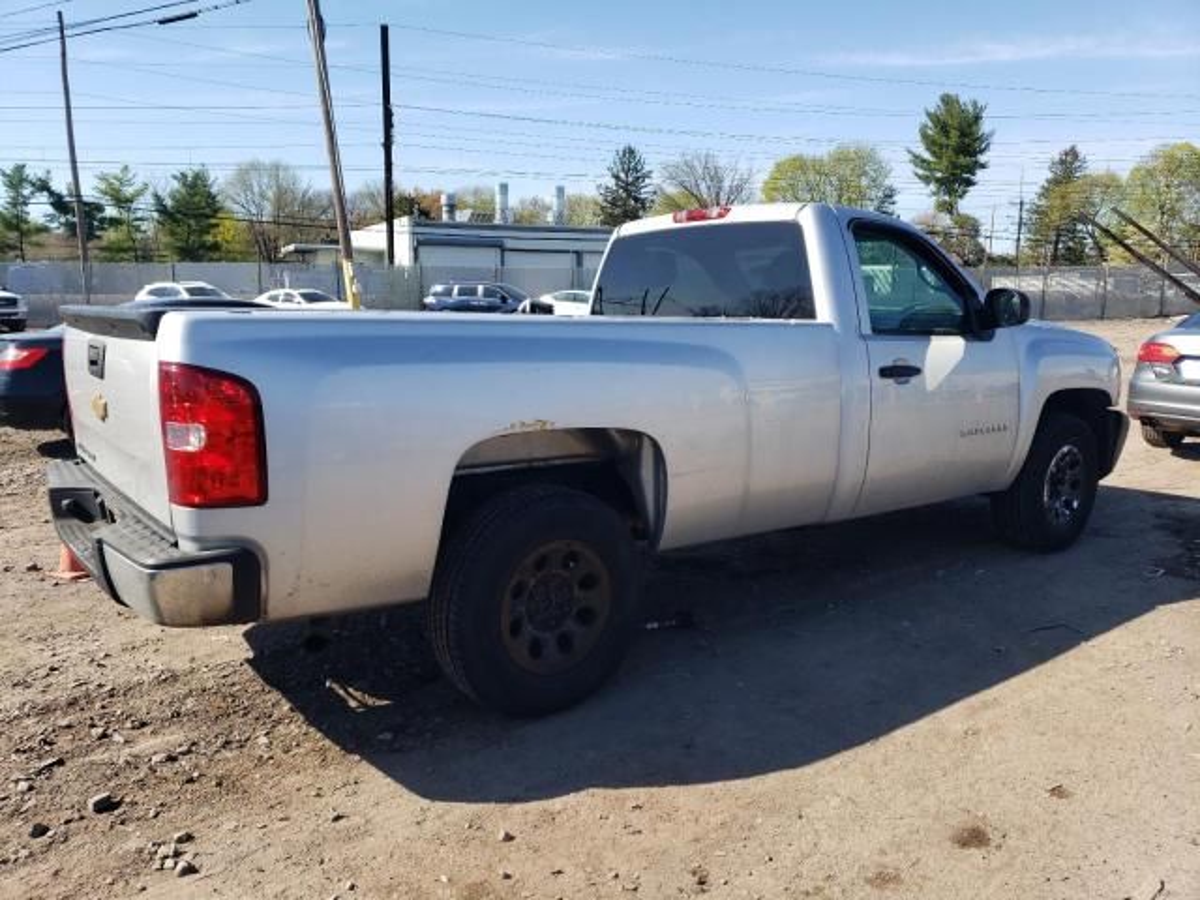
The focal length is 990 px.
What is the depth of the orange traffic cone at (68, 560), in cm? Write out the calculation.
Edges: (63, 543), (63, 581)
True span ≈ 16.1 cm
Apparent span = 581 − 543 = 38 px
Distance from the camera = focal length × true span / apparent span = 990 × 16.1 / 38 = 419.4 cm
